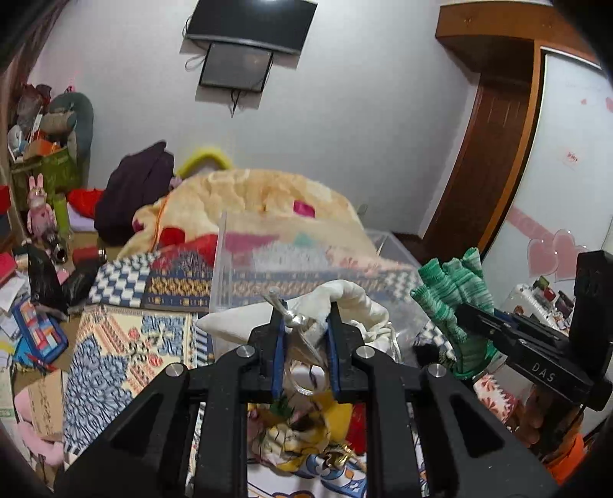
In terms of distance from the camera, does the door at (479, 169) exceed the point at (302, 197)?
yes
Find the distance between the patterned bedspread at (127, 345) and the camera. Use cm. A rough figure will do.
about 17cm
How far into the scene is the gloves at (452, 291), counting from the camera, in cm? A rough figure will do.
about 16cm
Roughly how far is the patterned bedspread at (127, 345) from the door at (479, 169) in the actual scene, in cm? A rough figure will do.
about 246cm
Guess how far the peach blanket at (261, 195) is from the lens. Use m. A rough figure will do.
about 0.78m
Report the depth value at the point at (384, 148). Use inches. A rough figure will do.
about 68in
